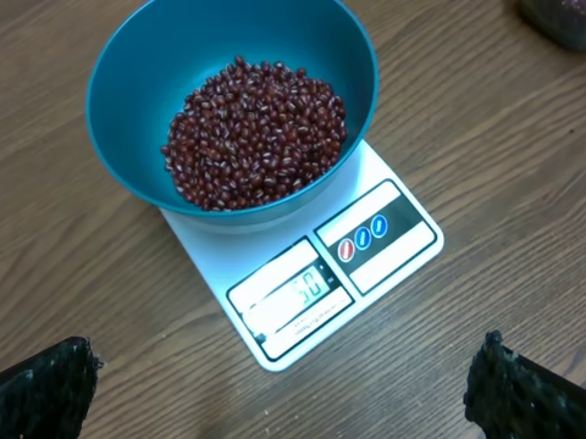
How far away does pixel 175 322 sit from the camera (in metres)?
0.280

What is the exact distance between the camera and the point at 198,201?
0.260 m

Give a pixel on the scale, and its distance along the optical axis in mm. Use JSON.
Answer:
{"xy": [372, 232], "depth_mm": 273}

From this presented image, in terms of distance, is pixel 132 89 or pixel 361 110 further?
pixel 132 89

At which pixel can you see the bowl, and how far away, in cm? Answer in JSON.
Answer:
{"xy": [128, 73], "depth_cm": 25.4}

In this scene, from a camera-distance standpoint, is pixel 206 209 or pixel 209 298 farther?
pixel 209 298

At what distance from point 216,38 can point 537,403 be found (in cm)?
28.7

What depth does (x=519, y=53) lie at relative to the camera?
0.339 meters

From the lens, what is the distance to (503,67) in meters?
0.335

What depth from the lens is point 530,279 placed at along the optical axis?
0.273 metres

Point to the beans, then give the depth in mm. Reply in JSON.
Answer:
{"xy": [256, 134], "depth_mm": 261}

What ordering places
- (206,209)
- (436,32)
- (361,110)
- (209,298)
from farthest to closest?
(436,32), (209,298), (206,209), (361,110)

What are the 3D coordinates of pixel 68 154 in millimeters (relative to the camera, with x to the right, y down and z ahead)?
(-193, -56, 337)

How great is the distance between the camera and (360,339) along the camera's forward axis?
0.267m

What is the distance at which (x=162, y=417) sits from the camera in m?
0.258

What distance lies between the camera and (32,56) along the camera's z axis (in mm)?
380

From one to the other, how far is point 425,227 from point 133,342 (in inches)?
8.63

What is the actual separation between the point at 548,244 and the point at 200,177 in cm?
24.7

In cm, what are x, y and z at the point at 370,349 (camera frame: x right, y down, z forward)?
(5.2, 8.7, 26.5)

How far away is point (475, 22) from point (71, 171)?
1.234 feet
